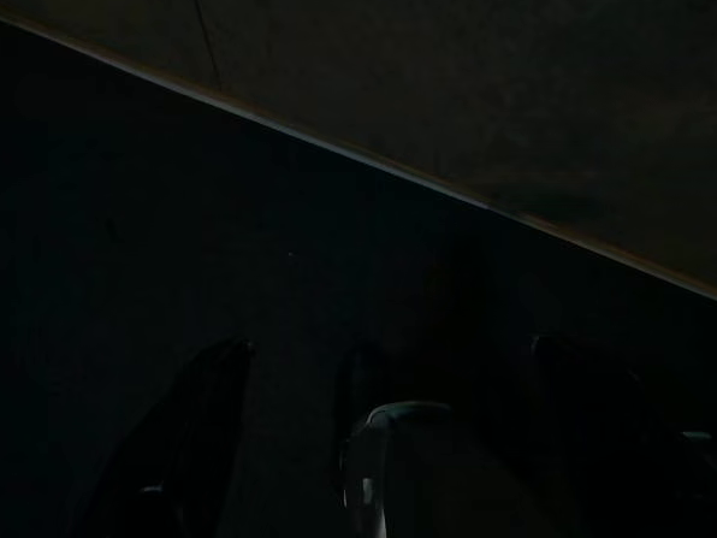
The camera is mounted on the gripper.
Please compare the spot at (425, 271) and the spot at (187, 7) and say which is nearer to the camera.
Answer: the spot at (187, 7)
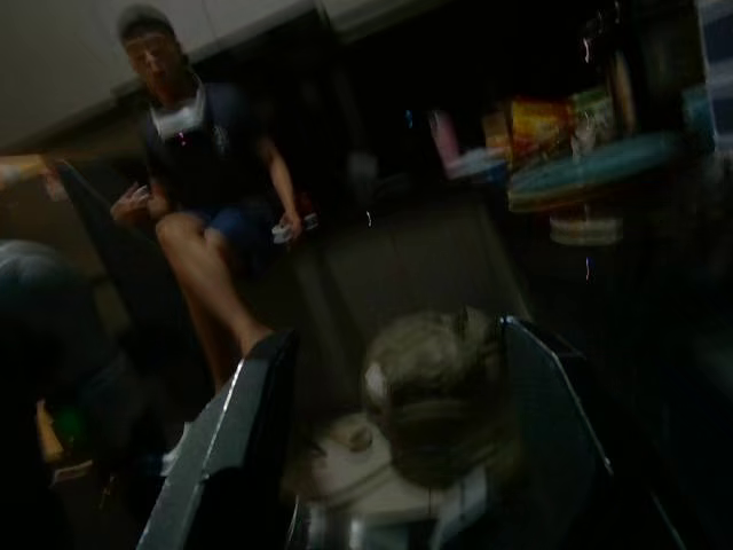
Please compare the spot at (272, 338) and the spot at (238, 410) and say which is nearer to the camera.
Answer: the spot at (238, 410)
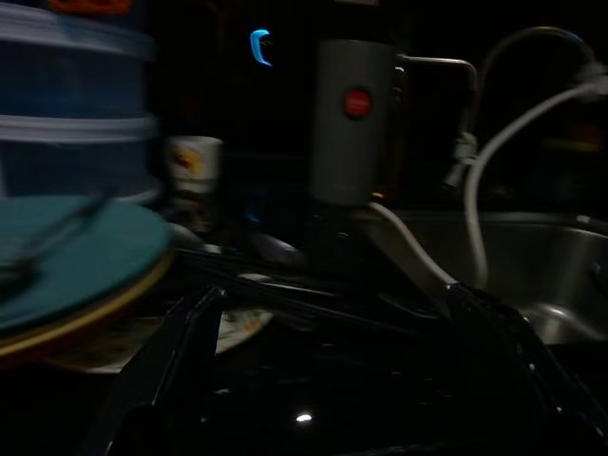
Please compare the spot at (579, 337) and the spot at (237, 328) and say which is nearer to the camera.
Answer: the spot at (237, 328)
